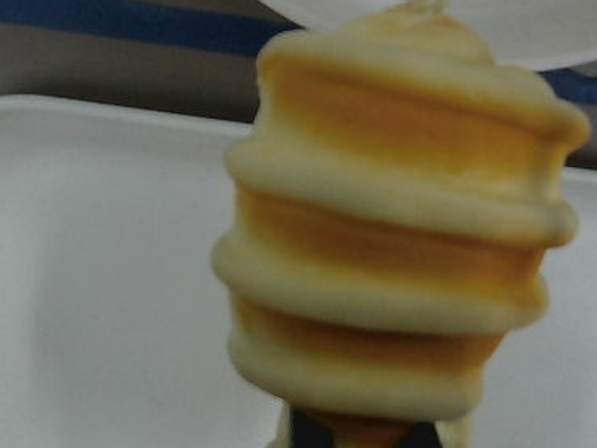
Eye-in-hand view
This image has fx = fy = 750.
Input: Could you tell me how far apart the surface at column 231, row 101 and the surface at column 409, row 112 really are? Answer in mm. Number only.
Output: 84
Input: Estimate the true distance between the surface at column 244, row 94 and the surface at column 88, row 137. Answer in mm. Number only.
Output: 42
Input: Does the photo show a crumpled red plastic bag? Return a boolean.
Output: False
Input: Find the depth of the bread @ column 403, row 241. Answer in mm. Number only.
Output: 125
